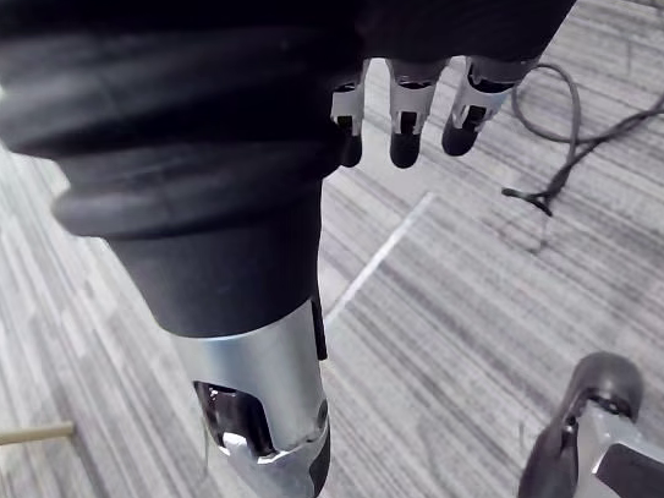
As for the spot at pixel (533, 37) and the spot at pixel (240, 143), the farther away is the spot at pixel (533, 37).
The estimated depth of the spot at pixel (456, 234) from the camera is 46.9 centimeters.
The spot at pixel (626, 42) has a depth from the camera of 42.5 centimeters.
From the viewpoint of this photo, the spot at pixel (627, 222) is 38.4 centimeters away.
Between the spot at pixel (487, 70) and the spot at pixel (660, 268), the one more in the foreground is the spot at pixel (487, 70).
